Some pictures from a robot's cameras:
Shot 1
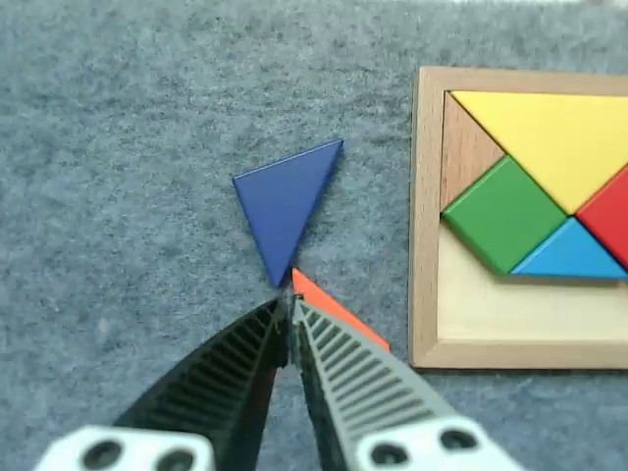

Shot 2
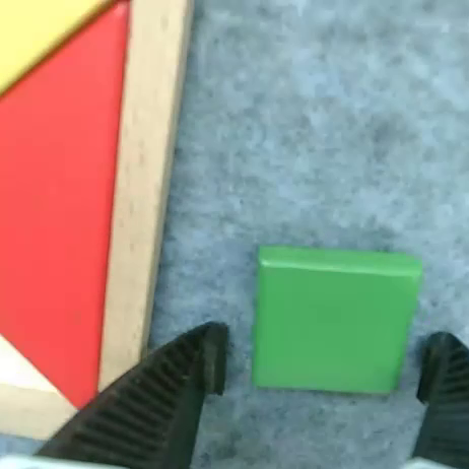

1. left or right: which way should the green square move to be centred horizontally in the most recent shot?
Left.
